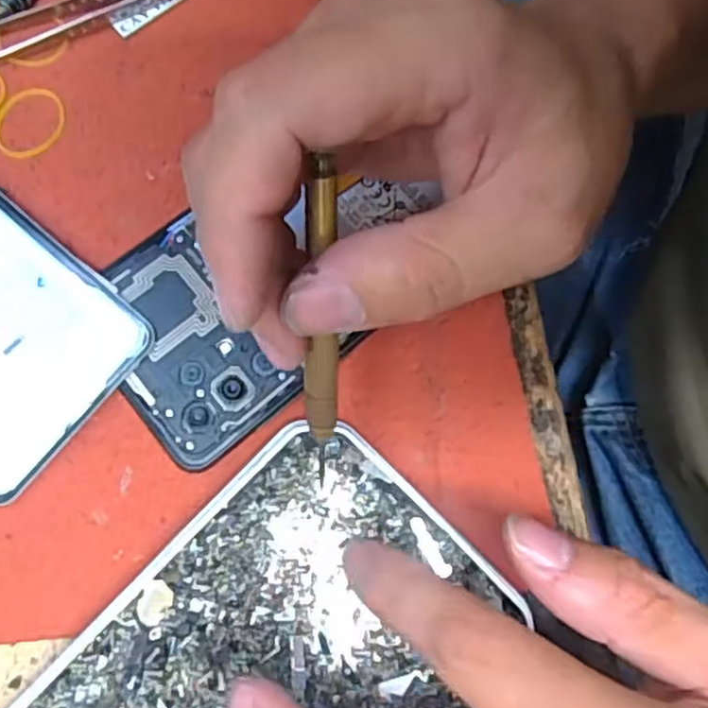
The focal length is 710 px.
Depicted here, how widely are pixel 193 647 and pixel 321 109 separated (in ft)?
0.474

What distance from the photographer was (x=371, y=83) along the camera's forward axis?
0.131 metres

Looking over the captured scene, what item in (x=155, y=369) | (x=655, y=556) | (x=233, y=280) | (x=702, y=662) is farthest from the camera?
(x=655, y=556)

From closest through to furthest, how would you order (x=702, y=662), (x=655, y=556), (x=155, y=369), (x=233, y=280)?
1. (x=233, y=280)
2. (x=702, y=662)
3. (x=155, y=369)
4. (x=655, y=556)

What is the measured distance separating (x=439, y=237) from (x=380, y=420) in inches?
3.68

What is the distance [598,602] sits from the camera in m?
0.189

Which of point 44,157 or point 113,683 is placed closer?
point 113,683

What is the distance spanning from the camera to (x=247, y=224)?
13.3 cm

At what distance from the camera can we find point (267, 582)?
21.9 centimetres

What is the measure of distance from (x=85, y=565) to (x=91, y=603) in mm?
10

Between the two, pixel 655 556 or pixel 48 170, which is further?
pixel 655 556

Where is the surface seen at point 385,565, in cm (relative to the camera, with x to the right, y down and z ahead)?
(0.7, 5.6, 20.5)

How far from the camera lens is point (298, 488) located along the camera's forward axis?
22.4 centimetres

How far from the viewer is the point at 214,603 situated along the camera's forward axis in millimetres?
207

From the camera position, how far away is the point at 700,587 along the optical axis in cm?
40.1

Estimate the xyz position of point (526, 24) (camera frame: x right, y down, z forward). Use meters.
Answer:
(0.037, -0.072, 0.150)

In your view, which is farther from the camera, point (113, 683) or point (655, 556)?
point (655, 556)

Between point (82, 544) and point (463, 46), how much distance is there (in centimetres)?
17.6

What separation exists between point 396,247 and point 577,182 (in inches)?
1.73

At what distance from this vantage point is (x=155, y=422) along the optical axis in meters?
0.220

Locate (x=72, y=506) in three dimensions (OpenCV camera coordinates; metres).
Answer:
(-0.087, 0.045, 0.219)

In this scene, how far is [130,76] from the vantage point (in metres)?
0.255
